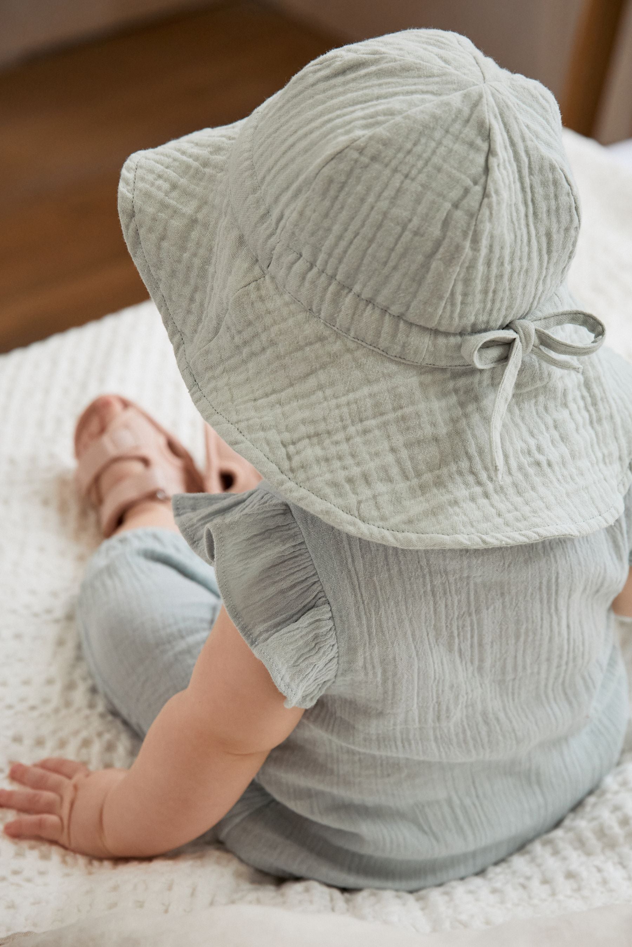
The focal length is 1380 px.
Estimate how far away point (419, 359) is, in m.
0.57
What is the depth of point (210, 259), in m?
0.62
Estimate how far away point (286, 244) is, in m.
0.57
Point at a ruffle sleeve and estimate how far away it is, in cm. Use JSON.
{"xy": [267, 585], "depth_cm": 61.1}
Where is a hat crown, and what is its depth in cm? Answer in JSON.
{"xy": [411, 186], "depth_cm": 54.3}
